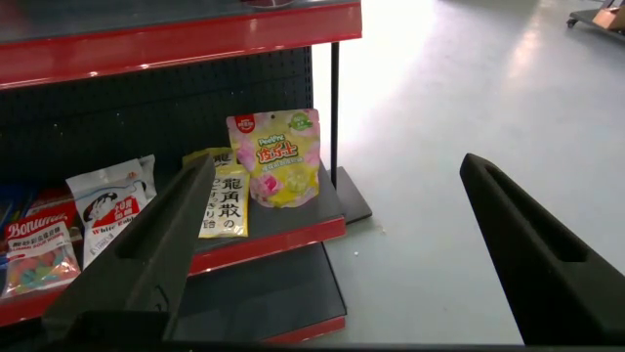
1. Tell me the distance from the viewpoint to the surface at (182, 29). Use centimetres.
33.6 cm or so.
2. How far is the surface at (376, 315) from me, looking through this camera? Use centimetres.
105.3 cm or so.
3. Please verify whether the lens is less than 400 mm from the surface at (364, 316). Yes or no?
no
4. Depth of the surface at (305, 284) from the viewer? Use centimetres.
That's 100.2 cm.
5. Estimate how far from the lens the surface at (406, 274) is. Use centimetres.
That's 115.4 cm.
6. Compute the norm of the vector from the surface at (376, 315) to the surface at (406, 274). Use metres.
Somewhere around 0.194 m.
